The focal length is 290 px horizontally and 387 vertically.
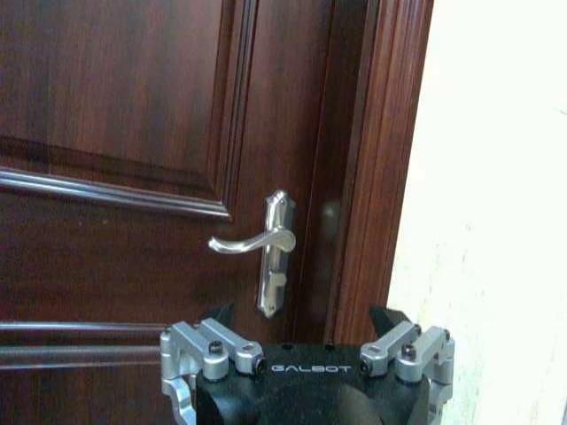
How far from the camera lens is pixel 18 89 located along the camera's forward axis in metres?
0.318

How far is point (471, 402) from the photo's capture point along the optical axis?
0.474m

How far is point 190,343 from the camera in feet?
0.439

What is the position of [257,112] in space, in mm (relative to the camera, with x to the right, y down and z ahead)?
(-44, -108, 404)

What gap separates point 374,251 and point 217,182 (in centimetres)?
22.1

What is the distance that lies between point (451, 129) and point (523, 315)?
0.984 ft

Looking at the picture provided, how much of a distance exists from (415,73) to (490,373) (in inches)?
15.83

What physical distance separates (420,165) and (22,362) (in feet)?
1.766

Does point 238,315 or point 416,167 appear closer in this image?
point 416,167

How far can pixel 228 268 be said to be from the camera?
0.414 meters

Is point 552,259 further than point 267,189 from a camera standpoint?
Yes

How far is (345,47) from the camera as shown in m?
0.383

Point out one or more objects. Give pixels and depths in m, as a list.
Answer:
- silver lever handle (265,249): 0.415 m

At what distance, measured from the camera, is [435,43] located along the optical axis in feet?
1.222

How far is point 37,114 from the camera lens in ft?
1.070

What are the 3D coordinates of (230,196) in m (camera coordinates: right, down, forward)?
(-0.082, -0.020, 0.407)

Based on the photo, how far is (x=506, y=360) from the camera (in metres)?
0.491

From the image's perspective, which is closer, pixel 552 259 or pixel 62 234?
pixel 62 234
